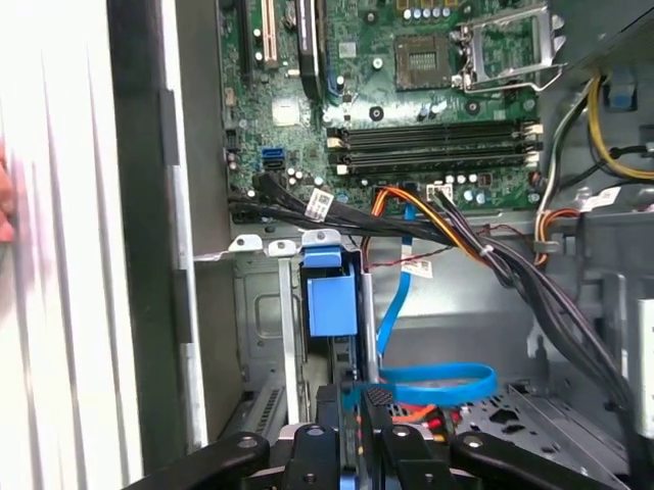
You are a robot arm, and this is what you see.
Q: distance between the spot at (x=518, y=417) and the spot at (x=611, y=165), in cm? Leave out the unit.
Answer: 19.0
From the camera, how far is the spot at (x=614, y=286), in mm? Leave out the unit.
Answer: 237
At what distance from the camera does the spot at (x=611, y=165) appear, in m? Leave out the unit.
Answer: 0.282
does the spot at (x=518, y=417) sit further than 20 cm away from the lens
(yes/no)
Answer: Yes.
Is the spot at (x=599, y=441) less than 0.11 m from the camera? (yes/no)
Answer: No.
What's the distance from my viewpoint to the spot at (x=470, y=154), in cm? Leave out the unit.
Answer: 30.7
